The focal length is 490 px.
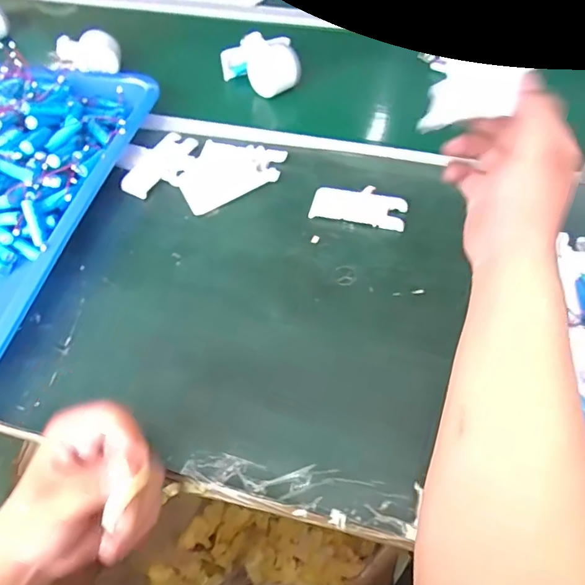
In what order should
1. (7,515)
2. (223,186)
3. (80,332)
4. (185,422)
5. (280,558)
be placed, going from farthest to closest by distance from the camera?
(280,558) → (223,186) → (80,332) → (185,422) → (7,515)

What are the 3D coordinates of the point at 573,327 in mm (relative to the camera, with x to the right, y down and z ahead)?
(241, 30, 419)

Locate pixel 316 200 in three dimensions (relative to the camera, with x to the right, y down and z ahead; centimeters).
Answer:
(2.7, -10.5, 55.6)

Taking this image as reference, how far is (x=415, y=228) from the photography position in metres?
0.527

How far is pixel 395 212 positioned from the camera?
0.543m

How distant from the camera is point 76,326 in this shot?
0.477 meters

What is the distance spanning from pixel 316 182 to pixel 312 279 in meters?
0.133

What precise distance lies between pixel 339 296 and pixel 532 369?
0.205 m

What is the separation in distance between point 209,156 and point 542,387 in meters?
0.444

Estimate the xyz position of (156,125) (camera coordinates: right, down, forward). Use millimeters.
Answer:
(-172, -211, 616)

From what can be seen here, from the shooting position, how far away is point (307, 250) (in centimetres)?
52.1

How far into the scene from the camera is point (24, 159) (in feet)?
1.719

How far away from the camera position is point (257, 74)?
26.72 inches

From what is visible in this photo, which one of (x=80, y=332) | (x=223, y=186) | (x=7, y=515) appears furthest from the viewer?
(x=223, y=186)

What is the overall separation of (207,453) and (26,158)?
1.226ft

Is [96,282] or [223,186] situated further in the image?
[223,186]

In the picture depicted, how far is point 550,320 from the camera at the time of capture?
32.4 centimetres

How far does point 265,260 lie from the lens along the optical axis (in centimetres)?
51.3

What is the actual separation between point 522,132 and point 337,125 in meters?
0.393

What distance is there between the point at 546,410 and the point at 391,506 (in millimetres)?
134

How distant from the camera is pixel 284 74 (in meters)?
0.671

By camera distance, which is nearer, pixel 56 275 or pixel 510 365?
pixel 510 365

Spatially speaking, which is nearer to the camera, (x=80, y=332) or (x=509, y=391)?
(x=509, y=391)
